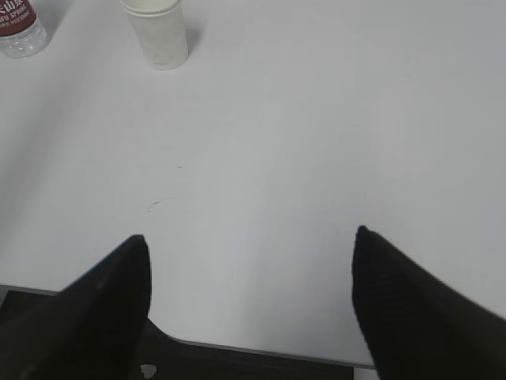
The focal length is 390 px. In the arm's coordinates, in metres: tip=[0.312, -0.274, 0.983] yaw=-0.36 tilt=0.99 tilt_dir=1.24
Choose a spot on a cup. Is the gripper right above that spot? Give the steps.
Cup: pixel (159, 32)
Going straight down, the gripper lands at: (259, 358)
Error right in the picture ~ -0.103 m
Error up in the picture ~ 0.330 m
Picture right, in the arm's axes = (cos(yaw), sin(yaw)) = (cos(-0.36), sin(-0.36)) = (0.936, -0.352)
Picture up, in the arm's axes = (-sin(yaw), cos(yaw)) = (0.352, 0.936)
Move = error right * picture right + error up * picture up = -0.103 * (0.936, -0.352) + 0.330 * (0.352, 0.936) = (0.020, 0.345) m
Target = tip + move = (0.312, -0.274) + (0.020, 0.345) = (0.332, 0.071) m
Length of the move = sqrt(0.020**2 + 0.345**2) = 0.346 m
Lined up (within 0.02 m)? 0.346 >= 0.02, so no
